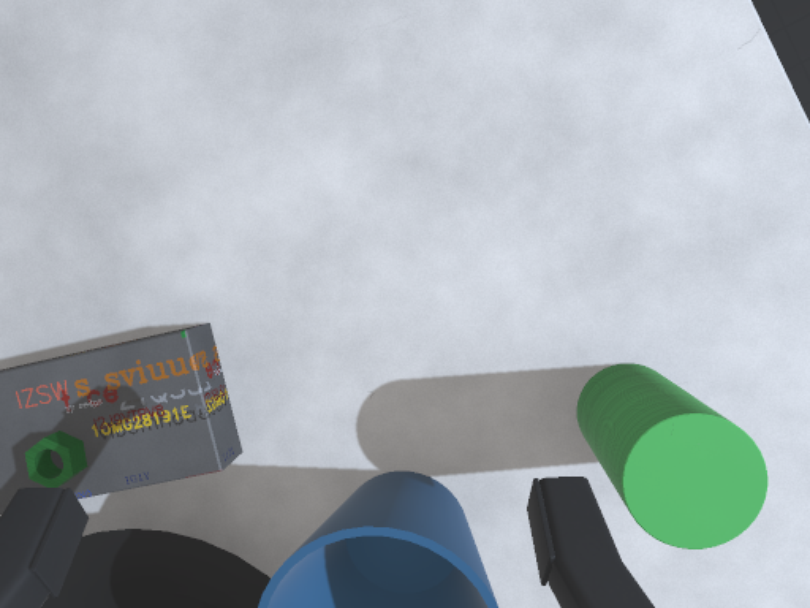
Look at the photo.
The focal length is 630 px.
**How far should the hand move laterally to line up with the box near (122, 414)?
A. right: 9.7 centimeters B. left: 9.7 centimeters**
B.

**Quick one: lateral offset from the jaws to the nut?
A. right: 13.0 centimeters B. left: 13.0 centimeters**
B.

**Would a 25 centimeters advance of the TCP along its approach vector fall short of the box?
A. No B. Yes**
A.

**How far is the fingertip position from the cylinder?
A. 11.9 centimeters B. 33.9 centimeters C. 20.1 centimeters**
A.

